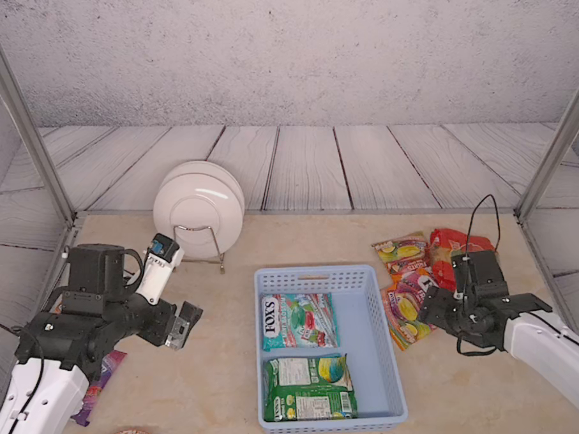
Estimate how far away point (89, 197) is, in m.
1.241
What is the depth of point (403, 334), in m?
0.997
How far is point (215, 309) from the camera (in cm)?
105.2
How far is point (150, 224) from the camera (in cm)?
107.4
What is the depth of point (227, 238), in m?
1.066
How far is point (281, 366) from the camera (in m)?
0.909
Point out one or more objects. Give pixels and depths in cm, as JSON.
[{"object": "teal Fox's mint bag", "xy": [299, 319], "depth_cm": 100.3}, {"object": "green Fox's spring tea bag", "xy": [312, 388], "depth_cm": 87.8}, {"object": "white plate", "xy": [200, 204], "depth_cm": 102.9}, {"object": "wire plate stand", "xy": [221, 260], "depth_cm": 110.6}]
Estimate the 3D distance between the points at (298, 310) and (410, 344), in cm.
23.8
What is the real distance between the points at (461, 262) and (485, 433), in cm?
36.3
